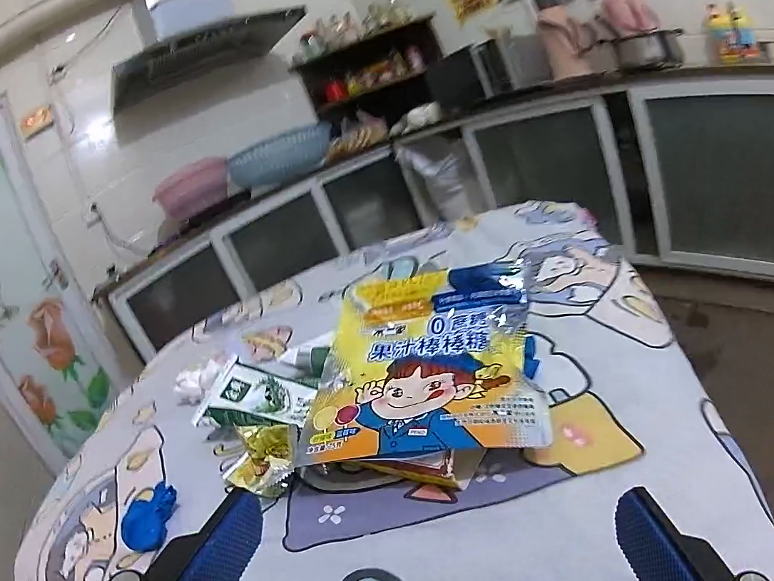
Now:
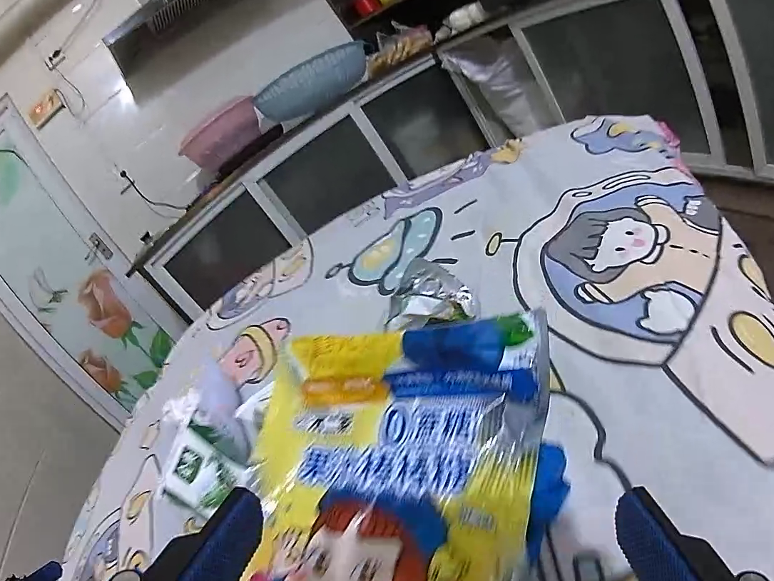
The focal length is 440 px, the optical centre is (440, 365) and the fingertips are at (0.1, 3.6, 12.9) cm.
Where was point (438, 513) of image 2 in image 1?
[473, 358]
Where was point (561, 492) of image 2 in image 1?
[536, 363]
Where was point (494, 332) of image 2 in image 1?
[503, 268]
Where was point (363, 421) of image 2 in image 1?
[414, 326]
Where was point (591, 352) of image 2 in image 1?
[540, 314]
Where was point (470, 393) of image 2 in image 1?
[485, 303]
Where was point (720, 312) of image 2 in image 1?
[617, 294]
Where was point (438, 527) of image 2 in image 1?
[475, 363]
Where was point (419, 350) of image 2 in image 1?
[457, 280]
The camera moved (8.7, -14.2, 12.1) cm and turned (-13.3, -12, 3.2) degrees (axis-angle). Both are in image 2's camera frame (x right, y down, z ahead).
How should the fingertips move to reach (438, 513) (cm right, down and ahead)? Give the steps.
In image 1: (473, 358)
Lens distortion: small
Corrected for the turn = (473, 358) rotated by (13.3, 12, -3.2) degrees = (568, 246)
Disparity in y = 246 - 513 = -267 px
Pixels from centre = 246 - 365 = -119 px
Depth = (focal length * move down - pixels from centre * move ahead) / disparity = (440 * (-14.2) - (-119) * 12.1) / (-267) = (-6248 - (-1439.9)) / (-267) = -4808.1 / (-267) = 18.0 cm
Right of the camera: about -0.1 cm
Down from the camera: about 6.3 cm
From the fingertips = (right, down, depth) - fingertips = (-0.1, 6.3, 18.0) - (0.1, 3.6, 12.9) = (-0.2, 2.7, 5.1) cm
Would closing now pinch that exact spot? no
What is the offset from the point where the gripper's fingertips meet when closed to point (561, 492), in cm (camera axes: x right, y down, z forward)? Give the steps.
In image 1: (536, 363)
Lens distortion: small
Corrected for the turn = (536, 363) rotated by (13.3, 12, -3.2) degrees = (641, 246)
Disparity in y = 246 - 492 = -246 px
Pixels from centre = 246 - 365 = -119 px
Depth = (focal length * move down - pixels from centre * move ahead) / disparity = (440 * (-14.2) - (-119) * 12.1) / (-246) = (-6248 - (-1439.9)) / (-246) = -4808.1 / (-246) = 19.5 cm
Right of the camera: about 5.7 cm
Down from the camera: about 6.0 cm
From the fingertips = (right, down, depth) - fingertips = (5.7, 6.0, 19.5) - (0.1, 3.6, 12.9) = (5.6, 2.4, 6.6) cm
Would closing now pinch that exact spot? no
